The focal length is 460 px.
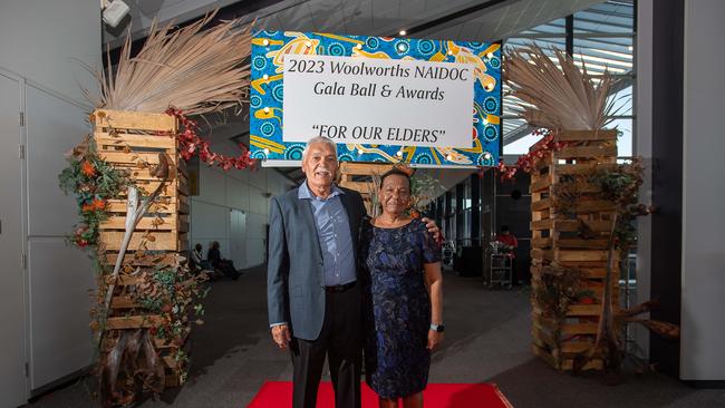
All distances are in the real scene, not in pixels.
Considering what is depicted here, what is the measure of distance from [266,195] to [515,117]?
16.2 meters

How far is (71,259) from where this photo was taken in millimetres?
3668

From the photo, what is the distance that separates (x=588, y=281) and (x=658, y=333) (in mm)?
664

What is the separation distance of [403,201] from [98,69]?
2947mm

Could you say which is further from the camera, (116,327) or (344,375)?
(116,327)

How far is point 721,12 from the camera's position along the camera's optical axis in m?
3.55

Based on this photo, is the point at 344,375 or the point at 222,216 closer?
the point at 344,375

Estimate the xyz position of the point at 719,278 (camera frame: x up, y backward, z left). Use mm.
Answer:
(-568, -3518, -2736)

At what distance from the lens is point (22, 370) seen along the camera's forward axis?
3.14 m

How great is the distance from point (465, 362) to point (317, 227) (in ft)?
9.47

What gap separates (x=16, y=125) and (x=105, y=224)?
0.90m

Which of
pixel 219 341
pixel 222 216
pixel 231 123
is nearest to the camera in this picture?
pixel 219 341

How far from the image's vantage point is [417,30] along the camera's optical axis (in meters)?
9.90

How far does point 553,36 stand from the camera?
12656mm

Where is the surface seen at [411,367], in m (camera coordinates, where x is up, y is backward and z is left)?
(-0.75, -2.11, -0.22)

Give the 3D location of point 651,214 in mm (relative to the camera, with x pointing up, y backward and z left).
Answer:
(-92, -3988, -2512)

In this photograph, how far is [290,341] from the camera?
204 centimetres

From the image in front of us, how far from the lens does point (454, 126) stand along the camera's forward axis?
3.59 m

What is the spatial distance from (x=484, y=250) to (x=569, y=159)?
8339mm

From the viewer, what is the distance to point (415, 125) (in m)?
3.54

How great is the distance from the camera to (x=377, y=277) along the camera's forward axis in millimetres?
2070

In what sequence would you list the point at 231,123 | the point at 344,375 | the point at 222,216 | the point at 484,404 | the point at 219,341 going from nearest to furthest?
the point at 344,375
the point at 484,404
the point at 219,341
the point at 231,123
the point at 222,216
